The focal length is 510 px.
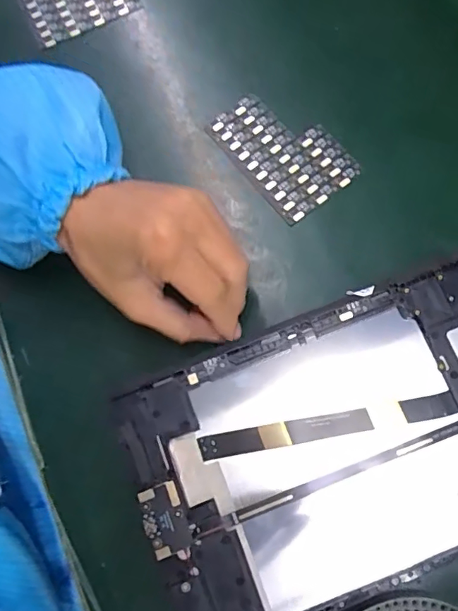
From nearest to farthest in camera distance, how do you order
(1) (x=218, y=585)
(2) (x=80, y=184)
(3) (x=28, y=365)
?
(1) (x=218, y=585) → (2) (x=80, y=184) → (3) (x=28, y=365)

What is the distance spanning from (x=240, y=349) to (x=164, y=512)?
99 mm

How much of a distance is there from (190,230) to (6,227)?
10.4cm

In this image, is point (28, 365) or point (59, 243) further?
point (28, 365)

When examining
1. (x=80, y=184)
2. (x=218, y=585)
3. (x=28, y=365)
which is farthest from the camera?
(x=28, y=365)

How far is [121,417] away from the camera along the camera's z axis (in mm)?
292

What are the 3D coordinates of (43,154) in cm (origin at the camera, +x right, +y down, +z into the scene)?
(-9.7, -7.8, 30.3)

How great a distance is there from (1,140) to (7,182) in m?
0.02

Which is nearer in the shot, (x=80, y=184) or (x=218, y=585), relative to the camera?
(x=218, y=585)

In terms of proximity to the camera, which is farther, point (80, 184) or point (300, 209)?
point (300, 209)

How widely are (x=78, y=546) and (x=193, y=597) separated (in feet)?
0.28

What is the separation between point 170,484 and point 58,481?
0.08 m

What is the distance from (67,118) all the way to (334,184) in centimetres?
16.5

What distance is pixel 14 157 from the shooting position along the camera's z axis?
0.975ft

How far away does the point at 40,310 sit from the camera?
35.5 centimetres

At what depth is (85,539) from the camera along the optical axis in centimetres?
29.6

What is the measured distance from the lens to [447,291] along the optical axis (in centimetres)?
28.0

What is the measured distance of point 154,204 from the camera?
0.27 m

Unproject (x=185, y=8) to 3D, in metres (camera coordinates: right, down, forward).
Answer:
(-0.044, -0.351, 0.675)

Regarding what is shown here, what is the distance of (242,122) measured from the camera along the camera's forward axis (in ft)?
1.23

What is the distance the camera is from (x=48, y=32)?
17.16 inches

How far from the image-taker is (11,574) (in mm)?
307

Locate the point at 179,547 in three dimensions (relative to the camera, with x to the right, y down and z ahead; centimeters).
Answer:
(-2.5, 13.0, 26.1)
